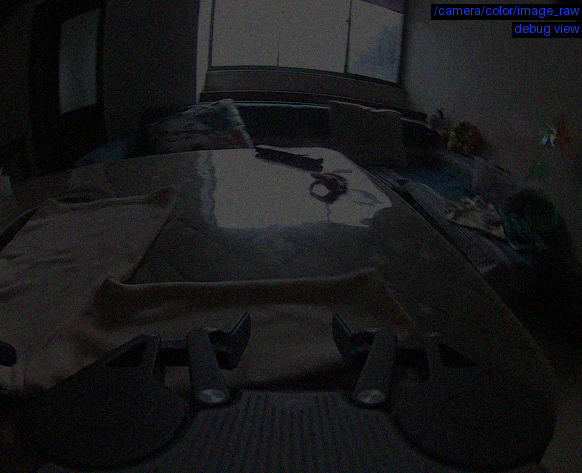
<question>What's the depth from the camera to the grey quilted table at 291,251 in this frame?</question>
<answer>I'd estimate 26.8 centimeters.</answer>
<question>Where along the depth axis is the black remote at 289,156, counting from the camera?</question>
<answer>Roughly 53.6 centimeters from the viewpoint.</answer>
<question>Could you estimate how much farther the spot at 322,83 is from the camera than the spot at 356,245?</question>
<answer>195.0 centimeters more distance.</answer>
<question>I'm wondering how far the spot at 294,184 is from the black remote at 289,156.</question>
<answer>That's roughly 14.1 centimeters.</answer>
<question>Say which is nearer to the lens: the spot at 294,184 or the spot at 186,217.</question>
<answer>The spot at 186,217 is in front.</answer>
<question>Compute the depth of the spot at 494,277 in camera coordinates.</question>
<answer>Somewhere near 88.4 centimeters.</answer>
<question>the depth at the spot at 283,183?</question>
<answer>The depth is 42.7 centimeters.</answer>
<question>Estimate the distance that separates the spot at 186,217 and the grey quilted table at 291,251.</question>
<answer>My estimate is 14.5 centimeters.</answer>
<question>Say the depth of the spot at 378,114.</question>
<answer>171.2 centimeters or so.</answer>
